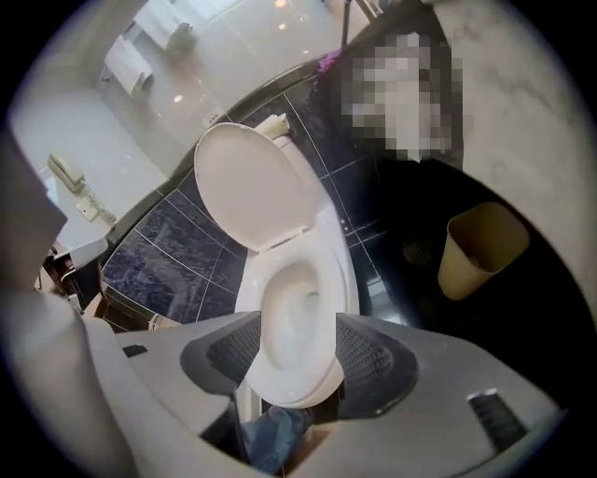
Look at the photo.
### Measure how far point (183,256) and the lid @ (251,191) are from each other. Tell me briefly.
About 17.5 inches apart.

### So how far away from us is the seat @ (326,272) in this picture? Tell me briefly.
Looks like 13.7 inches.

### How much farther from the viewer is point (347,219) than point (303,180)? Tell me briefly.
Looks like 15.8 inches.

### What's the z-distance of the lid @ (251,191) from the camera? Tell me briefly.
Around 17.0 inches.

### Which has the larger depth value, point (183,256) or point (264,300)? Tell me briefly.
Point (183,256), I'd say.

### Point (370,279) and point (215,198): which one is nearer to the camera? Tell me briefly.
Point (215,198), by the look of it.

### how far apart point (215,198) and the seat @ (326,272)
Tell me briefly.
About 17.4 inches.

### Camera distance of point (198,226)? Answer in a sentence.
It's roughly 26.1 inches from the lens.

